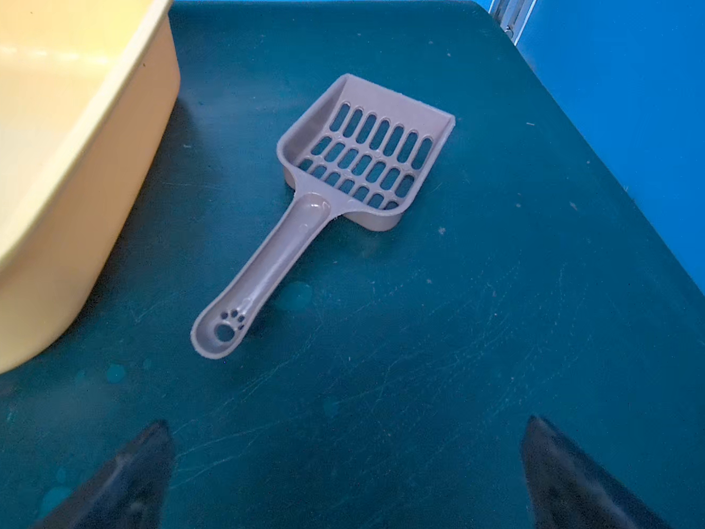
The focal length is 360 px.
How far sideways must you move the gripper to be aligned with the slotted scoop at x=349, y=175? Answer in inches.

0.2 inches right

Report the slotted scoop at x=349, y=175's offset above or below the gripper's aim line in the gripper's frame. Answer in inches.

1.0 inches up

how far ahead along the gripper direction is the slotted scoop at x=349, y=175
Answer in inches.

6.6 inches

